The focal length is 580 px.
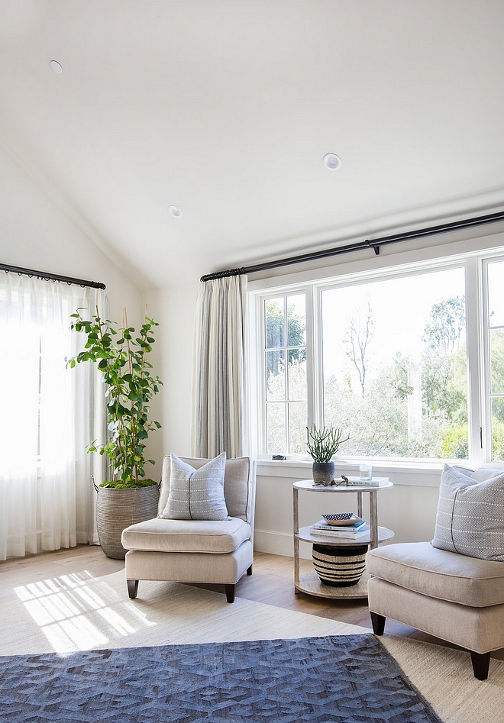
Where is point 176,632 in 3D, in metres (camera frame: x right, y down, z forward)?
(-0.39, 1.40, 3.01)

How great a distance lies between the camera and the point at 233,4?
2.98 metres

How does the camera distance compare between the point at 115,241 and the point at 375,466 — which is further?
the point at 115,241

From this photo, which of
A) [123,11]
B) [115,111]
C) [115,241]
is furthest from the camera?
[115,241]

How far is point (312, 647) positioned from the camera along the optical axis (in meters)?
2.78

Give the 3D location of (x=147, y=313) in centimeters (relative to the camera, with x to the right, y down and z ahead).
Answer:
(-104, -48, 584)

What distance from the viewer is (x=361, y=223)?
4152 millimetres

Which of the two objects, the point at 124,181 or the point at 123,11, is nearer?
the point at 123,11

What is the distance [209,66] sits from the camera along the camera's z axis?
3398 mm

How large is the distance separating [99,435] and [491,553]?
3602 mm

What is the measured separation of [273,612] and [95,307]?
3.22m

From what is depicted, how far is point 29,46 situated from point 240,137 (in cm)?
146

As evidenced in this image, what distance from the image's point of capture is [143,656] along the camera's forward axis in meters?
2.70

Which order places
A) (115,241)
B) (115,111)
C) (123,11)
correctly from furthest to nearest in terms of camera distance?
1. (115,241)
2. (115,111)
3. (123,11)

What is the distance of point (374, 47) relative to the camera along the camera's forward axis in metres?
2.99

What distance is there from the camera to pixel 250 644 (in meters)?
2.82

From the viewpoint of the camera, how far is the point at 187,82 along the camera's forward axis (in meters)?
3.55

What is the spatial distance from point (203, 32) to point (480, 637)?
129 inches

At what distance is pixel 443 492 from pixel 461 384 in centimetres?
114

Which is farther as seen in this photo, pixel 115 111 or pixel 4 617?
pixel 115 111

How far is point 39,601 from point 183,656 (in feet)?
4.38

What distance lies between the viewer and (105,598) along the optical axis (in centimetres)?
361

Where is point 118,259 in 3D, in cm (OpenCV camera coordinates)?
(-127, -98, 557)
